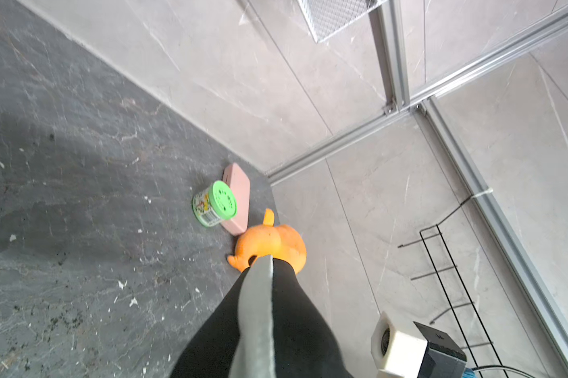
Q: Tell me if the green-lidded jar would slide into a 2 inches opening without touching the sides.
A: No.
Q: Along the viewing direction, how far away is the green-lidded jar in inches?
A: 18.2 inches.
